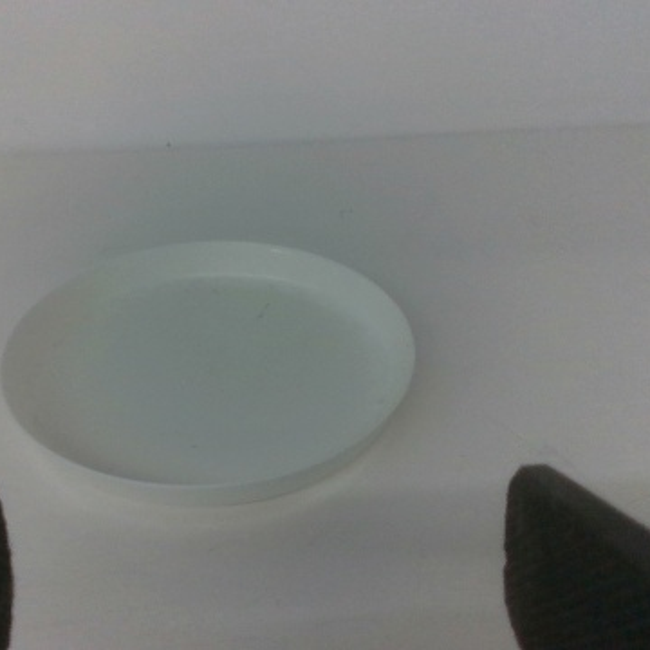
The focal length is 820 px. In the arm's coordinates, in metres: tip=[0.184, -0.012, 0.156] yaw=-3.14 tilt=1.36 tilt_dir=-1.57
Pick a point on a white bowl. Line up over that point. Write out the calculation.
White bowl: at (208, 367)
Going straight down, the gripper lands: below the image
Offset right in the image ≈ -0.017 m
Offset up in the image ≈ 0.232 m
Image right, in the arm's axes = (cos(yaw), sin(yaw)) = (cos(-3.14), sin(-3.14)) = (-1.000, -0.002)
Image up, in the arm's axes = (-sin(yaw), cos(yaw)) = (0.002, -1.000)
Move = offset right * image right + offset up * image up = -0.017 * (-1.000, -0.002) + 0.232 * (0.002, -1.000) = (0.017, -0.232) m
Target = tip + move = (0.184, -0.012) + (0.017, -0.232) = (0.201, -0.244) m
Distance to move = sqrt(0.017^2 + (-0.232)^2) = 0.233 m
Lined up before the move (within 0.02 m)? 0.233 >= 0.02, so no
